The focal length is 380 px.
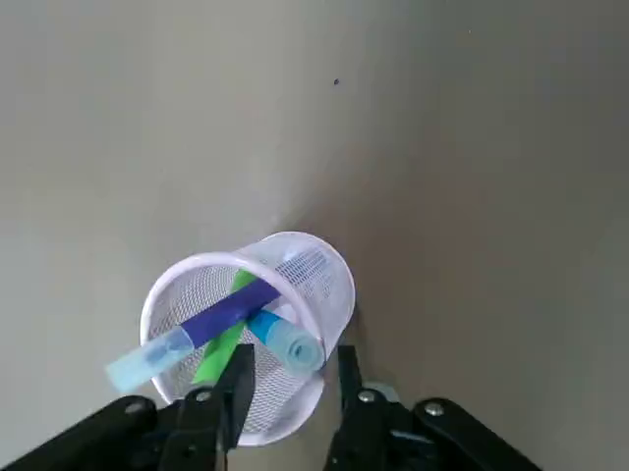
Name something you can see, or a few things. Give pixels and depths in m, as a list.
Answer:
- pink cup (247,336): 0.204 m
- blue pen (285,339): 0.158 m

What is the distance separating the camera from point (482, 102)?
0.690ft

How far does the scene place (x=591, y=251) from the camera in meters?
0.209

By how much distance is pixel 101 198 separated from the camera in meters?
0.291

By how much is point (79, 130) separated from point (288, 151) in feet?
0.553

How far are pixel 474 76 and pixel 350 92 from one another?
0.069 metres

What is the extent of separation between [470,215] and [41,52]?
0.326 m

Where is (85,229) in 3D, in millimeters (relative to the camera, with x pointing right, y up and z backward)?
(-182, 9, -300)

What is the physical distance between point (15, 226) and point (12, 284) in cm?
5.4

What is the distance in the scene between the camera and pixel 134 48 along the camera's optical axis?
0.261 m

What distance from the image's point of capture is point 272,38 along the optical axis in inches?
9.25

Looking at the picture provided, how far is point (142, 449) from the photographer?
97mm

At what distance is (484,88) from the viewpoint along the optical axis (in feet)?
0.685

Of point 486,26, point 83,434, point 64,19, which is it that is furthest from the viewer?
point 64,19

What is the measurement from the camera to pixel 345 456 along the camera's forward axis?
76 millimetres

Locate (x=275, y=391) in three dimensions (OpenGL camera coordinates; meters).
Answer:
(-0.020, -0.074, -0.187)

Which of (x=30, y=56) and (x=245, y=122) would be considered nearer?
(x=245, y=122)

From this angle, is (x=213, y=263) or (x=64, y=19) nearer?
(x=213, y=263)
